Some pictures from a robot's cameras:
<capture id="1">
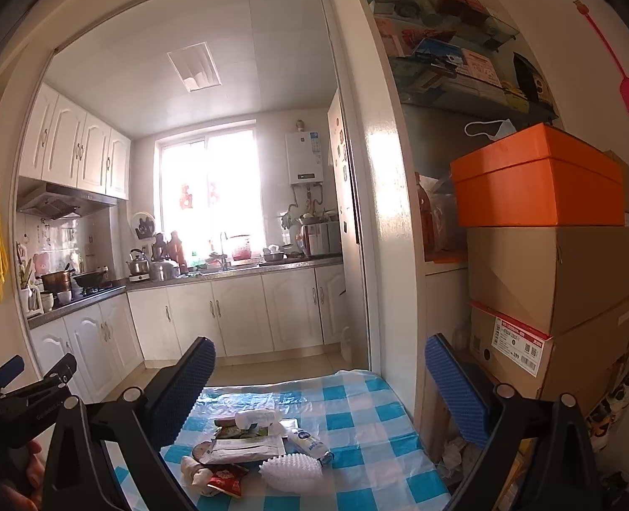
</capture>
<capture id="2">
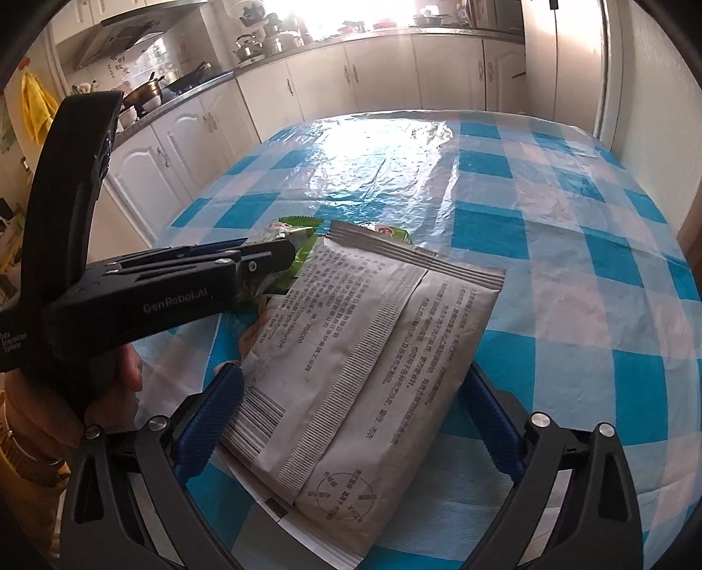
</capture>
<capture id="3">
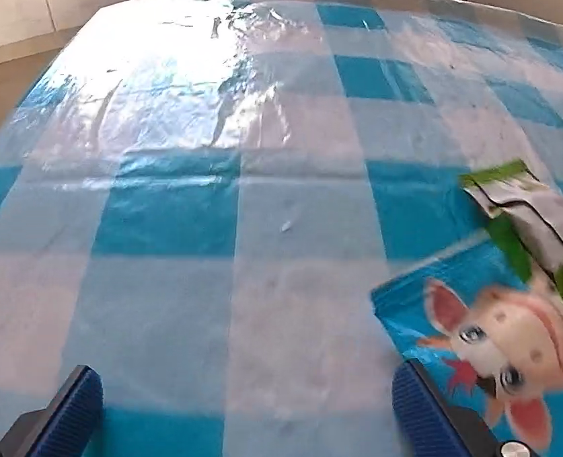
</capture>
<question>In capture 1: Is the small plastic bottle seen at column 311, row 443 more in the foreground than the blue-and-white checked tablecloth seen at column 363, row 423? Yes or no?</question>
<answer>yes</answer>
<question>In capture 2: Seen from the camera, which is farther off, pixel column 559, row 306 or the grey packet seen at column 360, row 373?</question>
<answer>pixel column 559, row 306</answer>
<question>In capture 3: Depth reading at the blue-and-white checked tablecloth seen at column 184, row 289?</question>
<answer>14.0 centimeters</answer>
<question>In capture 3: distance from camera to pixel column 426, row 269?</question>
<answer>14.2 centimeters</answer>
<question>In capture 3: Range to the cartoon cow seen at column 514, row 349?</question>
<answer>11.6 centimeters</answer>
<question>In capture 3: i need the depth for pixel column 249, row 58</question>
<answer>25.4 centimeters</answer>
